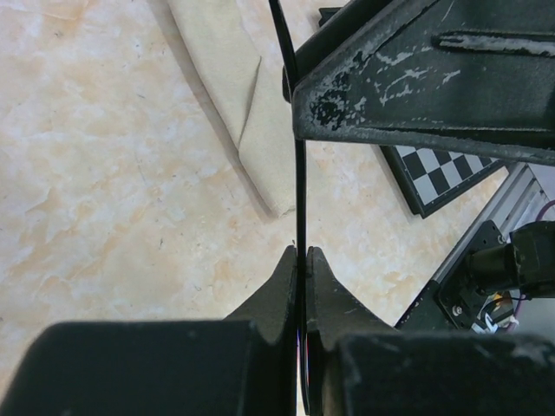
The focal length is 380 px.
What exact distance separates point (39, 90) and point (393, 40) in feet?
1.129

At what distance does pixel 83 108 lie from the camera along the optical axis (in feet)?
1.120

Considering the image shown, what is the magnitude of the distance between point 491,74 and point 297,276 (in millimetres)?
72

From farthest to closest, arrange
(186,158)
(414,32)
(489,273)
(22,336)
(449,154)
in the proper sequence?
(449,154) → (489,273) → (186,158) → (22,336) → (414,32)

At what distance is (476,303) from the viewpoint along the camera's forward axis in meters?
0.499

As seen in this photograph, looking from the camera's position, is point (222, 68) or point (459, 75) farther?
point (222, 68)

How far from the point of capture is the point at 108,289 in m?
0.311

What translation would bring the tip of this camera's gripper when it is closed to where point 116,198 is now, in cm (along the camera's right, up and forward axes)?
(-14.9, 2.8, 18.4)

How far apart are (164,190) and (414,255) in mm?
325

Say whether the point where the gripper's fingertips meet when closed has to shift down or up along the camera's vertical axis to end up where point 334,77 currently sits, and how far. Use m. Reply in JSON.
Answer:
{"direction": "up", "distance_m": 0.048}

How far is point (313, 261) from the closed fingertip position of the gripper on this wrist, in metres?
0.024

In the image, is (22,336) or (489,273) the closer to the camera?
(22,336)

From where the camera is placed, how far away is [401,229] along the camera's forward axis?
48.8 centimetres

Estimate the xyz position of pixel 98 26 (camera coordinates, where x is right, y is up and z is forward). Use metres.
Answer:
(-0.171, 0.174, 0.369)

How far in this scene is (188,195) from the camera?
36.4cm

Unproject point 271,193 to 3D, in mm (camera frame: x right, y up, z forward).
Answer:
(-5, 14, 379)

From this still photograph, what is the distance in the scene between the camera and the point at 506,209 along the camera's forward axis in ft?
2.036

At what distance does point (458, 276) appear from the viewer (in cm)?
50.0

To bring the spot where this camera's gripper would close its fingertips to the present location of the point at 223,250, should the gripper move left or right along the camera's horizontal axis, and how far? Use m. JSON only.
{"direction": "left", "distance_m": 0.062}

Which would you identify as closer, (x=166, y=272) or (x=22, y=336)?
(x=22, y=336)

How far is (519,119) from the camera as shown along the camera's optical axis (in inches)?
3.31

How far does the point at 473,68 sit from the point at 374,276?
1.277 feet

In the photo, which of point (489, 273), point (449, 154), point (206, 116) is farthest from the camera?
point (449, 154)

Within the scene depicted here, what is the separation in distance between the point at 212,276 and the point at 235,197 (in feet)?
0.273

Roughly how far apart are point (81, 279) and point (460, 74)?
1.013 ft

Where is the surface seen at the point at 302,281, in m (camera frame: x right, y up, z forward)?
(0.007, -0.021, 0.108)

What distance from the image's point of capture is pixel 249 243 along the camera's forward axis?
14.98 inches
